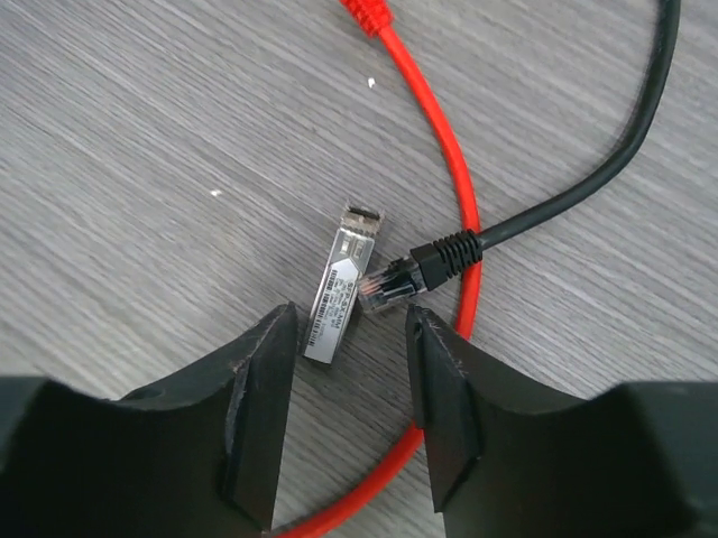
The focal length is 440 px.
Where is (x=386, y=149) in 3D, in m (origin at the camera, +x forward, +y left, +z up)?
(0.164, -0.010, 0.045)

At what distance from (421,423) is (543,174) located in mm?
101

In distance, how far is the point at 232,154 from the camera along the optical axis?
164 mm

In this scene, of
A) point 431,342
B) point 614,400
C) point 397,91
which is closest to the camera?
point 614,400

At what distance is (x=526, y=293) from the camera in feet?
0.51

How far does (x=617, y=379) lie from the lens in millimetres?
151

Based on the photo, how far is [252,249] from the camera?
0.16 meters

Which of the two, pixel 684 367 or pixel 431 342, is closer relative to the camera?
pixel 431 342

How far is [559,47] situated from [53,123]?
198mm

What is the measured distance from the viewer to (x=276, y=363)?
0.391ft

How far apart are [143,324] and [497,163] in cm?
14.1

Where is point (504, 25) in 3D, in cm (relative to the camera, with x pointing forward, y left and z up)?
(17.2, -5.7, 9.6)

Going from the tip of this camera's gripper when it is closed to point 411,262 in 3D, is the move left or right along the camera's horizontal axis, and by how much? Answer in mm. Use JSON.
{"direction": "right", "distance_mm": 20}

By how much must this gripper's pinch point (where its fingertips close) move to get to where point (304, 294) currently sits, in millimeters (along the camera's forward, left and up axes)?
(7, 17, 9)

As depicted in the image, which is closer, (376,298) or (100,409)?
(100,409)

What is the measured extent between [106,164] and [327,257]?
9.1cm

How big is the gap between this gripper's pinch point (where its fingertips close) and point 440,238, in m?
0.04

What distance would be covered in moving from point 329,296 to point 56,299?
98 mm

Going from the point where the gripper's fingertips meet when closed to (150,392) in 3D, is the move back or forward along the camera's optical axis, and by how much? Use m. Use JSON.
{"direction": "back", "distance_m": 0.073}

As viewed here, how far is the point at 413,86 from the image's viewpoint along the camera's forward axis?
0.16 m

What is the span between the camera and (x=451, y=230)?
0.524 ft

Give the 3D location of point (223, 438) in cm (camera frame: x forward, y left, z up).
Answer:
(7.5, 2.3, -2.9)

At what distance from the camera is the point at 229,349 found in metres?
0.10

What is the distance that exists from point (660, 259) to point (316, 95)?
14.1cm

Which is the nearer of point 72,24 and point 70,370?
point 70,370

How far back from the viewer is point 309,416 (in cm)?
14.9

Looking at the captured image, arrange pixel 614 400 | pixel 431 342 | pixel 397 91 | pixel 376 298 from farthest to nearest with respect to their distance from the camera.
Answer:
pixel 397 91
pixel 376 298
pixel 431 342
pixel 614 400
